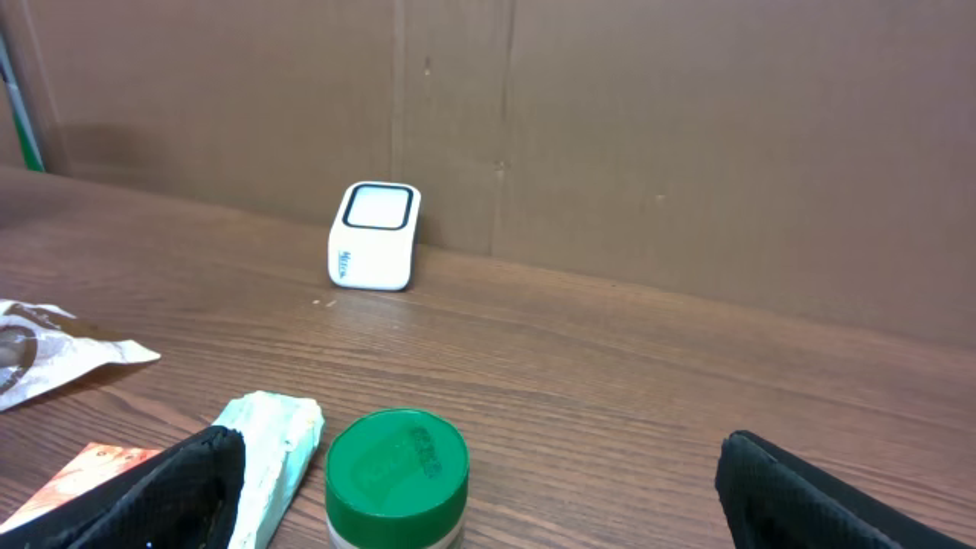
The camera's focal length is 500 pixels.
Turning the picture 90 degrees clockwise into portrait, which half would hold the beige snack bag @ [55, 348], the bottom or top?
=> top
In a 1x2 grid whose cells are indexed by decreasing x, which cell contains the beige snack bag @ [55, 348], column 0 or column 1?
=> column 1
